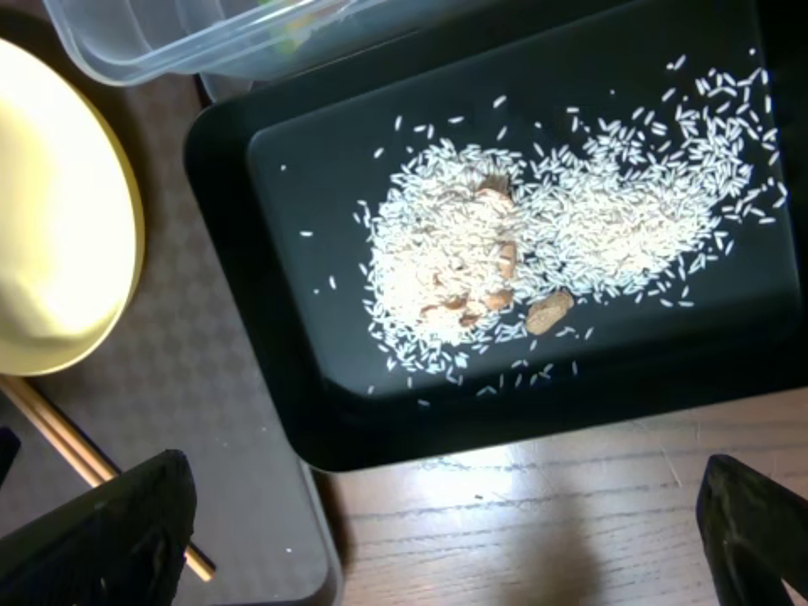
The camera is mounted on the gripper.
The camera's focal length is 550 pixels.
how far in front of the tool tip is the black tray at pixel <775, 334>, along the approach
Answer in cm. Return JSON. -> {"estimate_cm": 16.3}
How far is the black tray at pixel <775, 334> laterally from where the fingertips are in cm? Return JSON. Positive means right. -> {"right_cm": 16.2}
